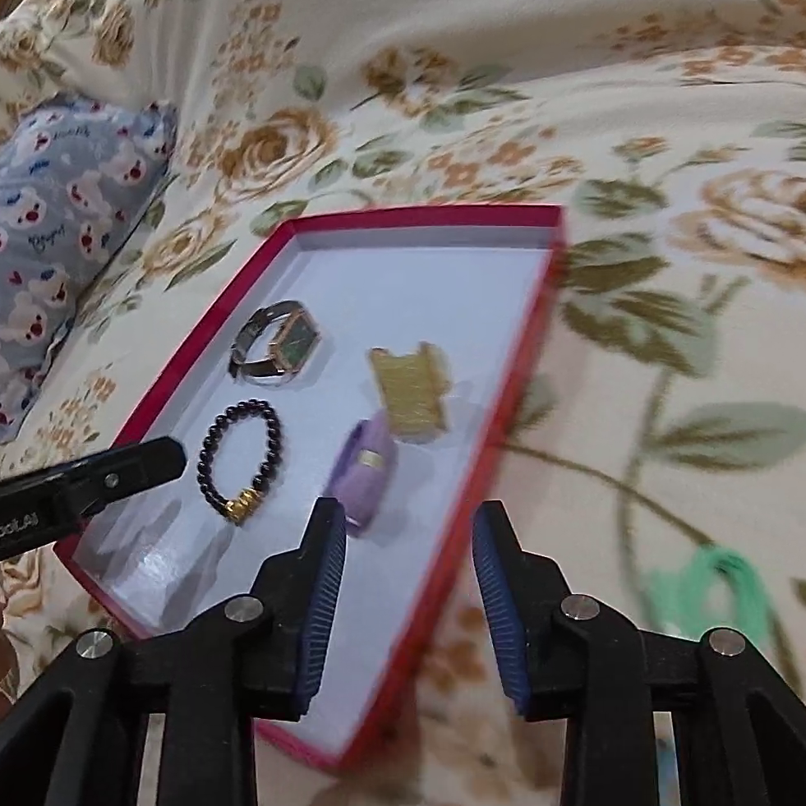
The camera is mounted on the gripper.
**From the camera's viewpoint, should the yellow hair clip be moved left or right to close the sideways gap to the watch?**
Left

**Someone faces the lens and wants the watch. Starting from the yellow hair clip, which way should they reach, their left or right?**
Right

